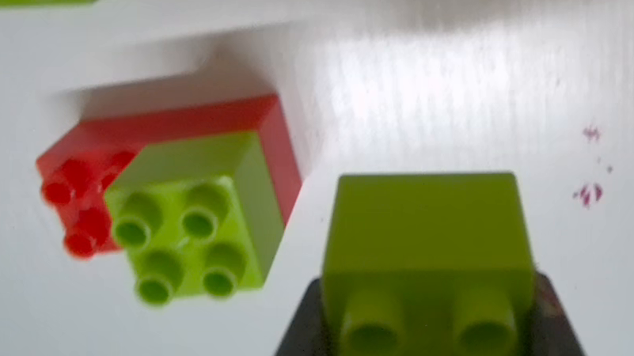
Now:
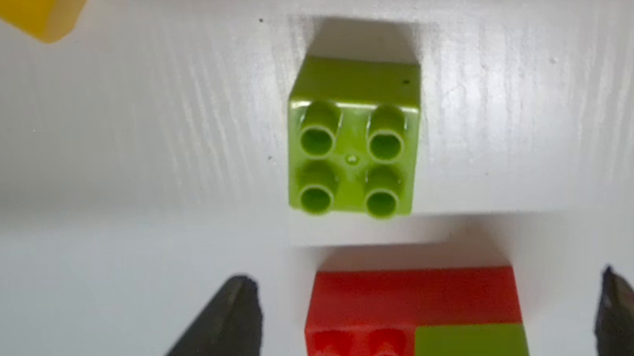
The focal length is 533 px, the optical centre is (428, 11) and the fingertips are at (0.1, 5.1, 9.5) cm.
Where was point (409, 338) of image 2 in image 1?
[133, 155]
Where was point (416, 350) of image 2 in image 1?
[136, 164]
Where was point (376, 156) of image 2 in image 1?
out of view
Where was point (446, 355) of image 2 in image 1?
[160, 161]
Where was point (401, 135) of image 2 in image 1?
out of view
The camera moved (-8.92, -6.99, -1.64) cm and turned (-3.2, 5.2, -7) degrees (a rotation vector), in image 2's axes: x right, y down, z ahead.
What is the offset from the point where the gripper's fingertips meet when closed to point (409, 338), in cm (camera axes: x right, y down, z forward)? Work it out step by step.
Match in image 1: (133, 155)
Lens distortion: small
Without the rotation = (133, 155) rotated by (3.2, -5.2, 7) degrees = (56, 89)
Shift in x = 56 - 409 = -353 px
Pixels from centre = 56 - 428 = -372 px
Depth = (focal length × move right - pixels from centre × move ahead) / shift = (533 × (-8.92) - (-372) × (-1.64)) / (-353) = (-4754.36 - 610.08) / (-353) = -5364.44 / (-353) = 15.2 cm
Right of the camera ≈ -0.5 cm
Down from the camera ≈ 8.7 cm
Offset = (right, down, depth) - fingertips = (-0.5, 8.7, 15.2) - (0.1, 5.1, 9.5) = (-0.6, 3.6, 5.7) cm
Between the fingers? no
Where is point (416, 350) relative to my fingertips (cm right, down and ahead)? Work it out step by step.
Match in image 1: (136, 164)
Lens distortion: small
Without the rotation = (136, 164) rotated by (3.2, -5.2, 7) degrees = (58, 99)
Shift in x = 58 - 416 = -358 px
Pixels from centre = 58 - 428 = -370 px
Depth = (focal length × move right - pixels from centre × move ahead) / shift = (533 × (-8.92) - (-370) × (-1.64)) / (-358) = (-4754.36 - 606.8) / (-358) = -5361.16 / (-358) = 15.0 cm
Right of the camera ≈ -0.3 cm
Down from the camera ≈ 8.9 cm
Offset = (right, down, depth) - fingertips = (-0.3, 8.9, 15.0) - (0.1, 5.1, 9.5) = (-0.4, 3.8, 5.5) cm
Between the fingers? no
